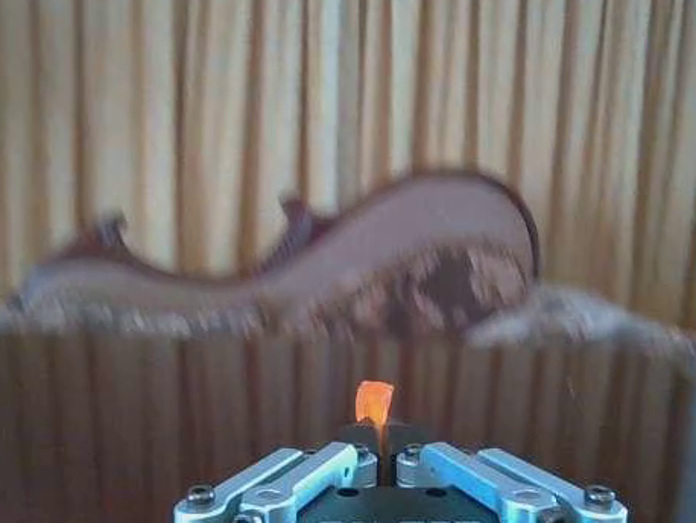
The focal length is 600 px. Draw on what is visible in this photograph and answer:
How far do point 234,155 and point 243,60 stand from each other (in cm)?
36.9

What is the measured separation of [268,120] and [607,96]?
139.2 centimetres

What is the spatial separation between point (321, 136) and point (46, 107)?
1.080 metres

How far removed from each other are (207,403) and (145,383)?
7.8 cm

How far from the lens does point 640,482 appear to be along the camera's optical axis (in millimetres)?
396

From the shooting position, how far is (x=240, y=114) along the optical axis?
239.4 cm

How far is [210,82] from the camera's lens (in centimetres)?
238.5

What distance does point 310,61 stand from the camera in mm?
2366

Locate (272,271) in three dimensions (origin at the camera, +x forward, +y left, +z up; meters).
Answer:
(1.913, 0.240, -0.034)

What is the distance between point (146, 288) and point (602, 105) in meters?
1.934

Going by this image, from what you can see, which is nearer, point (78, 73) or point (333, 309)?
point (333, 309)

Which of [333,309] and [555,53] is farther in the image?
[555,53]

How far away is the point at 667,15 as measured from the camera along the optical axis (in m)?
2.451

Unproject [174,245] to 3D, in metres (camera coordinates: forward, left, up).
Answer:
(2.406, 0.700, 0.062)

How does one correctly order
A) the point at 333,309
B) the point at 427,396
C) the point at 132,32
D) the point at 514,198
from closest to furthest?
the point at 427,396
the point at 333,309
the point at 514,198
the point at 132,32

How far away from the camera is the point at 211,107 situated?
2396mm

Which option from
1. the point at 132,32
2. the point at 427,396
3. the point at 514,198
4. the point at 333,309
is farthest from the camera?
the point at 132,32

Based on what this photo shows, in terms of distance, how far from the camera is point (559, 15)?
2.411m

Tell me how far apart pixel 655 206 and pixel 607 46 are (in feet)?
2.280

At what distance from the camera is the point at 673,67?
248.4 cm

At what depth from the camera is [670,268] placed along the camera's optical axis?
2563 mm

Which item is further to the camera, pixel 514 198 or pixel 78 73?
pixel 78 73

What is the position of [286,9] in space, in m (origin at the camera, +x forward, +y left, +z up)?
(2.351, 0.237, 0.968)
